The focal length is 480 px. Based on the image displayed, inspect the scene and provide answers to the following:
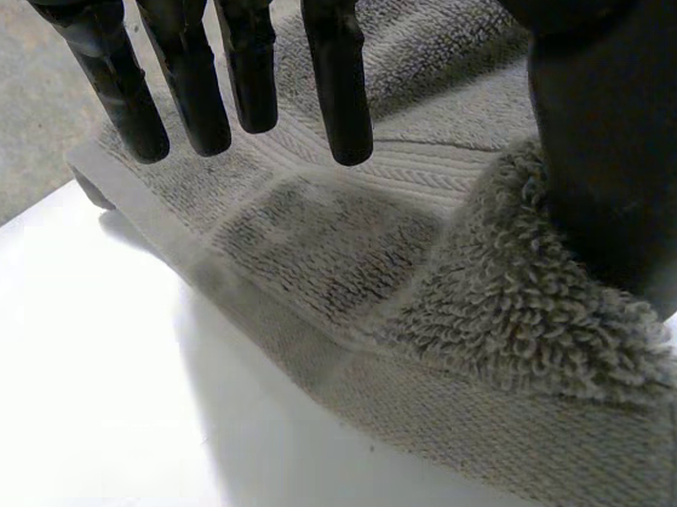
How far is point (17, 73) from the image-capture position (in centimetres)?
51.6

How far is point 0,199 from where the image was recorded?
0.549m

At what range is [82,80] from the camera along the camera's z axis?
54.7 cm

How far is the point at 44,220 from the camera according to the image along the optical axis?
46.9 centimetres

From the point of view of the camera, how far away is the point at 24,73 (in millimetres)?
519

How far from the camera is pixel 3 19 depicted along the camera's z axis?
495mm

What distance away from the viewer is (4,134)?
1.739ft

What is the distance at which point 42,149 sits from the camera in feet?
1.809

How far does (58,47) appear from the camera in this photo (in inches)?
20.67
